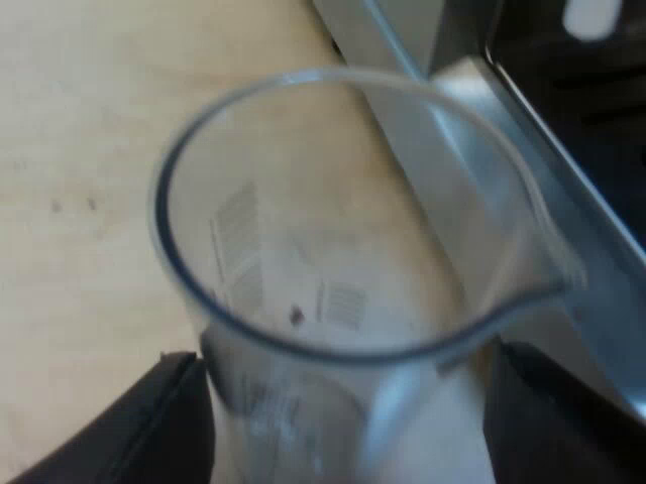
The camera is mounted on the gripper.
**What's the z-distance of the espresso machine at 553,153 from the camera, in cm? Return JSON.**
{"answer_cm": 17.4}

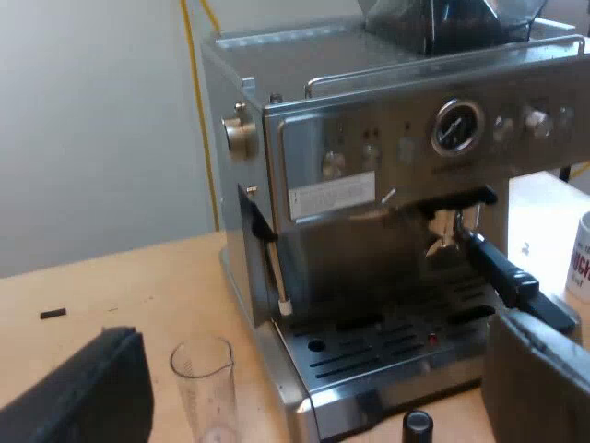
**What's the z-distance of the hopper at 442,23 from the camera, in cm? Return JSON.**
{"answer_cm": 45.1}

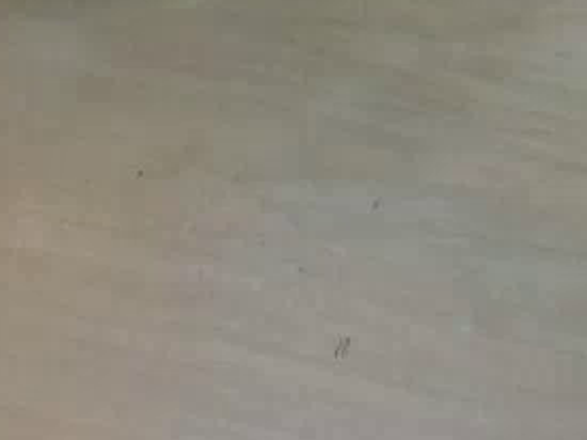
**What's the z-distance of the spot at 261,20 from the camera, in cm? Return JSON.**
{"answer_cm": 34.7}

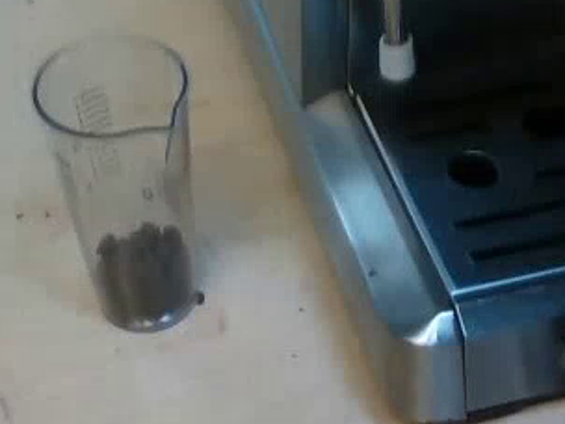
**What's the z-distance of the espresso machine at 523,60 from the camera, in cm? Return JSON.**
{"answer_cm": 46.3}

